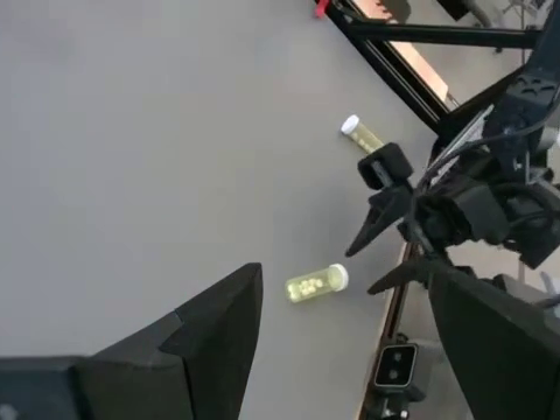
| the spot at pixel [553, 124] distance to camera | 0.345 meters |
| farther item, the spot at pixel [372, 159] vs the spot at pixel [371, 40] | the spot at pixel [371, 40] |
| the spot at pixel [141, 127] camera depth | 0.342 meters |
